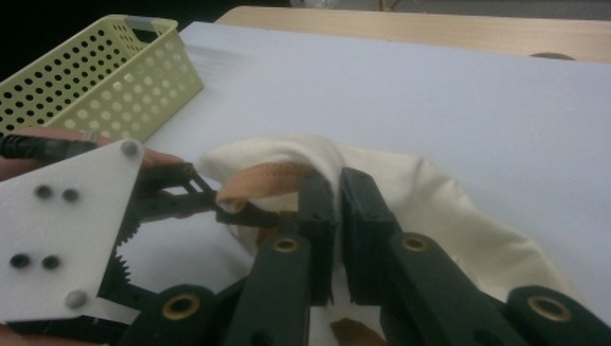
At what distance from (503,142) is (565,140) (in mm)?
38

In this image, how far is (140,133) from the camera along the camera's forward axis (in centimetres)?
37.1

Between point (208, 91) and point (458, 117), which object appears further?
point (208, 91)

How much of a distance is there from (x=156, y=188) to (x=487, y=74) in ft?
0.944

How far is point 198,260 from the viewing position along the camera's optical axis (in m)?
0.249

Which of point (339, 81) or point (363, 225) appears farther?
point (339, 81)

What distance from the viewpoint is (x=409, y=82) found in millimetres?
304

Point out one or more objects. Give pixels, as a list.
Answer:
- tan strip [267,173]
- cream cloth [433,209]

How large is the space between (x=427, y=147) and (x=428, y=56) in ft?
0.406

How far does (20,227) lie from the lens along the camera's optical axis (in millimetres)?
93

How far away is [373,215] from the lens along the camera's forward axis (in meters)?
0.078

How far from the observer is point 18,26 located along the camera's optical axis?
621 mm

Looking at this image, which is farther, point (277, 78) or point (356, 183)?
point (277, 78)

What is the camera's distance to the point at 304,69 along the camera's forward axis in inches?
14.67

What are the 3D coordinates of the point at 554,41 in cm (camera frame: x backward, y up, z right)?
(-31.1, 13.2, 24.9)

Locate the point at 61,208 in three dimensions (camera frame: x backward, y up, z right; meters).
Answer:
(-0.099, -0.011, -0.077)

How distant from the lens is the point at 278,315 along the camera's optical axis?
50mm

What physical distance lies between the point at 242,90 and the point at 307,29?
16.5 centimetres
